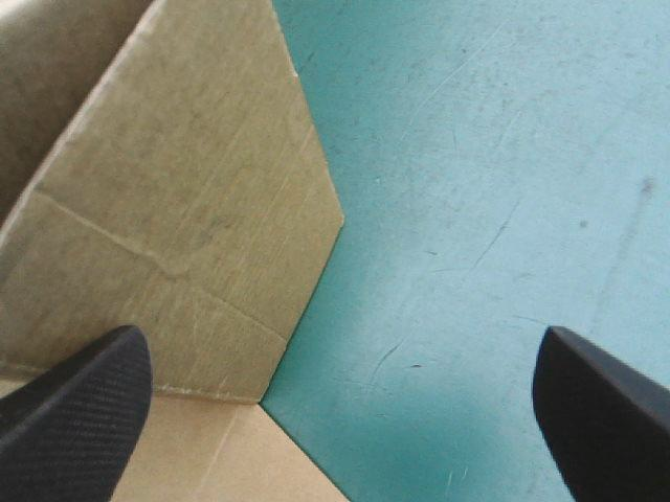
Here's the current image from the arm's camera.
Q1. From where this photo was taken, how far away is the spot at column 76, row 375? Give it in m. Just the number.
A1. 0.094

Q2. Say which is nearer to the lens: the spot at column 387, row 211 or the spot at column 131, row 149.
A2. spot at column 131, row 149

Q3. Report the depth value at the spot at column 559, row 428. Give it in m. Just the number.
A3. 0.110

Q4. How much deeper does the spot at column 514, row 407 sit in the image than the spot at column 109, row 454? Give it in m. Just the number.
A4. 0.130

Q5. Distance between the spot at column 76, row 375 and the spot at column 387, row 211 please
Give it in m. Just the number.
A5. 0.194

